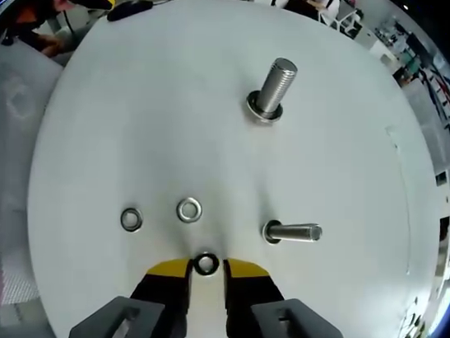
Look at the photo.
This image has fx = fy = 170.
Reading the picture like a line of English text, which of the small washer seen at <188, 217> or the large bolt seen at <263, 101> would you reach first? Answer: the small washer
If the items were numbered upward starting from the bottom of the picture, which of the small washer seen at <188, 217> or the large bolt seen at <263, 101> gets the larger number? Answer: the large bolt
